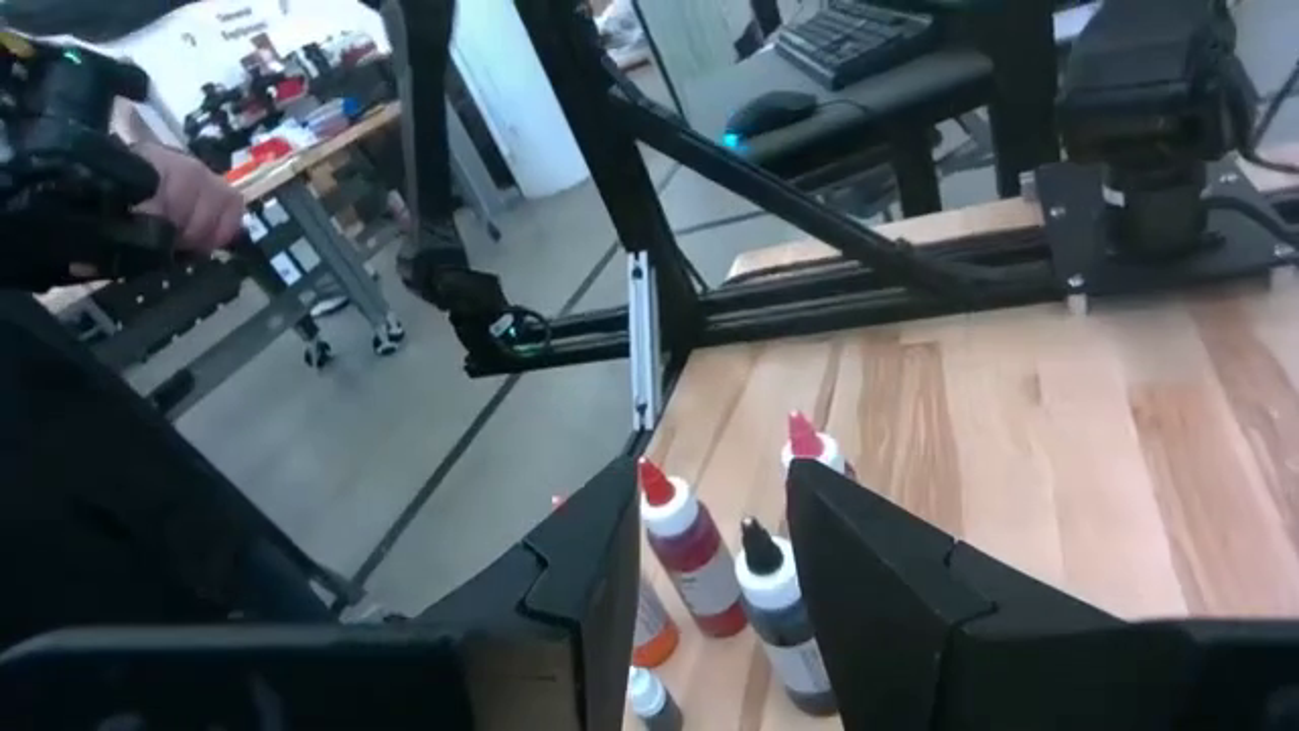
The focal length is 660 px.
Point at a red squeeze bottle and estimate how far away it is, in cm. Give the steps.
Position in the image: (693, 551)
Endpoints: (660, 560), (716, 532)
Size in pixels = sqrt((716 - 660)^2 + (560 - 532)^2) = 63 px
True size ≈ 3.2 cm
Distance = focal length * true size / size in pixels = 660 * 3.2 / 63 = 33.5 cm
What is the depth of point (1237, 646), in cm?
3.5
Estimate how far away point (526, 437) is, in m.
2.243
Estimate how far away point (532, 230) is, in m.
4.206
